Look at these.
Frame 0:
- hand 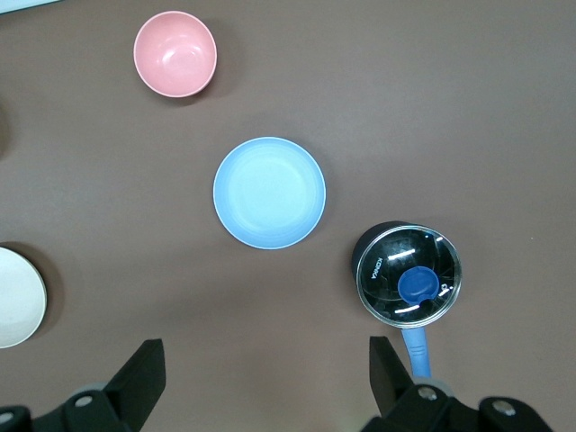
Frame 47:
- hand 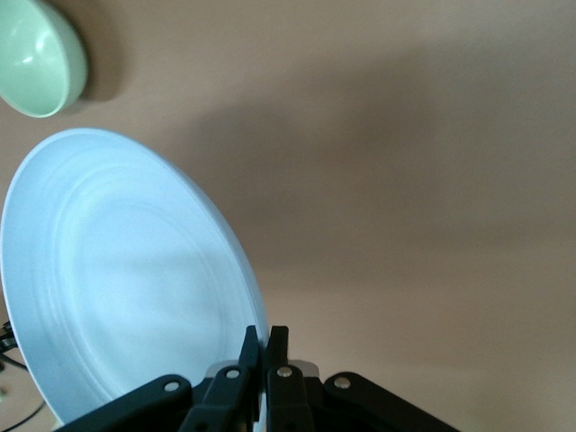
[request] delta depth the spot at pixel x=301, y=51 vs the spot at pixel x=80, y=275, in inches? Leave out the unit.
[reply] 5.2
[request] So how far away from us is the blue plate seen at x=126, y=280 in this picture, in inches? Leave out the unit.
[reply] 8.1
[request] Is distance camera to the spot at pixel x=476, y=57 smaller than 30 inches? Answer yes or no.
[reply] Yes.
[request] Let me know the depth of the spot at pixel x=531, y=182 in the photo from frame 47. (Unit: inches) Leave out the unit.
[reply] 12.8
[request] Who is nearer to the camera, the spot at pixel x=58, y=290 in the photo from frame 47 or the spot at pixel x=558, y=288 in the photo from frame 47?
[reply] spot at pixel x=58, y=290 in the photo from frame 47
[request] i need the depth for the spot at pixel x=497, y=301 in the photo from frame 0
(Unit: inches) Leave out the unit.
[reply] 25.8
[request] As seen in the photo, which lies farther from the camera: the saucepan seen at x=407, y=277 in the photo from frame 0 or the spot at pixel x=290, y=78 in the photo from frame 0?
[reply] spot at pixel x=290, y=78 in the photo from frame 0
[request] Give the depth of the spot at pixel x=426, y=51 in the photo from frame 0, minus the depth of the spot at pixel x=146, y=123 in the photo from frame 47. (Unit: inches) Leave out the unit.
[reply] 6.6
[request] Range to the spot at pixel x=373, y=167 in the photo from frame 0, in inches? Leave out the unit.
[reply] 24.9
